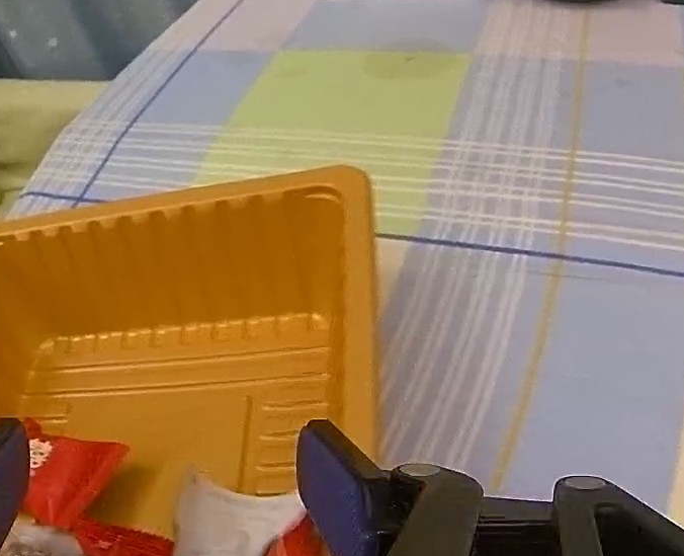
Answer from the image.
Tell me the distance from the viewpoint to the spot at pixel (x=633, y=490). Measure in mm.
approximately 275 millimeters
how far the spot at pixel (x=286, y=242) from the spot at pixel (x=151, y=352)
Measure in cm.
approximately 9.0 centimeters
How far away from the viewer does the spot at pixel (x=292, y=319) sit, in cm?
approximately 36.7 centimeters
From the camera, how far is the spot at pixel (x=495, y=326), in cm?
approximately 34.3 centimeters
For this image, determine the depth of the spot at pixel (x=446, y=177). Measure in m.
approximately 0.417 meters
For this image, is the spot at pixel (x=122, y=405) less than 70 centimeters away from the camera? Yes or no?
yes
